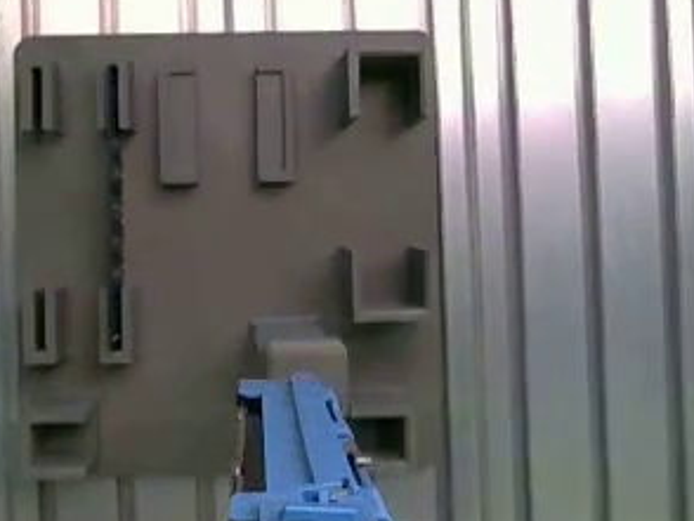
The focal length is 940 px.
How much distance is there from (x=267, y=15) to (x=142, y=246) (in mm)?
131

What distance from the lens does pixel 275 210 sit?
0.45 m

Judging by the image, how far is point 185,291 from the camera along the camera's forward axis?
0.45 metres

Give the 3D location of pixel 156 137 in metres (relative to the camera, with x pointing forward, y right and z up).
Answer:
(0.445, -0.093, 0.060)

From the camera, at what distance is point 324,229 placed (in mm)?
459

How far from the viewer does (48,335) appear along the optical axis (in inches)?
16.80

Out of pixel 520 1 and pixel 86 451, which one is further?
pixel 520 1

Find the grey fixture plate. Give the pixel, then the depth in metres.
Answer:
[201,267], 0.452 metres

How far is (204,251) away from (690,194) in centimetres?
24.6

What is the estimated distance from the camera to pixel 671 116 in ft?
1.60

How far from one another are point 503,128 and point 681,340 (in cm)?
13.9

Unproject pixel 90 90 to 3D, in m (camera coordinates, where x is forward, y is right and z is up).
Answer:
(0.442, -0.125, 0.083)

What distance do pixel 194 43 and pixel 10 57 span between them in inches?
3.64

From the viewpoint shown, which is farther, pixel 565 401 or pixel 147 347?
pixel 565 401

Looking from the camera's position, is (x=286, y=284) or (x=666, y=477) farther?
(x=666, y=477)

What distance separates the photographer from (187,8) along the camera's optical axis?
1.498 ft

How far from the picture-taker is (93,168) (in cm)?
44.4

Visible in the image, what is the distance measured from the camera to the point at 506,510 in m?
0.49
